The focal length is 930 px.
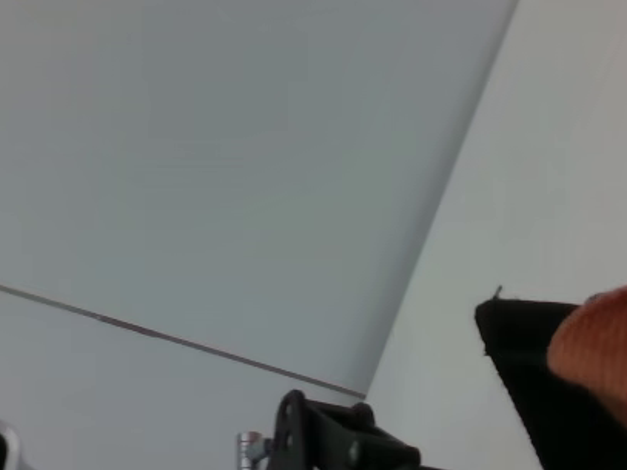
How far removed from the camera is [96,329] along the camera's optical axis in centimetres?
72.3

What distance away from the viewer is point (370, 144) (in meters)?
0.765

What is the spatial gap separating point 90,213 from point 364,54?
25.1 cm

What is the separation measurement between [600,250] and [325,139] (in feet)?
0.872

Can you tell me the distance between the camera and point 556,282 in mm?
579

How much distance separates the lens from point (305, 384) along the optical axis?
787 mm

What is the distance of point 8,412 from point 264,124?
0.299 metres

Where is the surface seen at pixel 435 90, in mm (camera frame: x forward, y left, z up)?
(772, -100, 119)

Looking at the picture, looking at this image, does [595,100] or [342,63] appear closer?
[595,100]

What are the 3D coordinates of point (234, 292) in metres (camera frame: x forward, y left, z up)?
(0.754, 0.064, -0.046)

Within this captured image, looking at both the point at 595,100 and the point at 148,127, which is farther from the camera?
the point at 148,127

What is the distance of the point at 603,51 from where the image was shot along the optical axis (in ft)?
2.030

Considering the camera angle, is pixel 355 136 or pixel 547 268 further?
pixel 355 136

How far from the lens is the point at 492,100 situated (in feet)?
2.390

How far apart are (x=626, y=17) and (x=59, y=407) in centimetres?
49.6

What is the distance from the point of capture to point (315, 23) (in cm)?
73.1

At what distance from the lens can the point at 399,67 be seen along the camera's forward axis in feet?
2.491

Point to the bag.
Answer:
(536, 373)
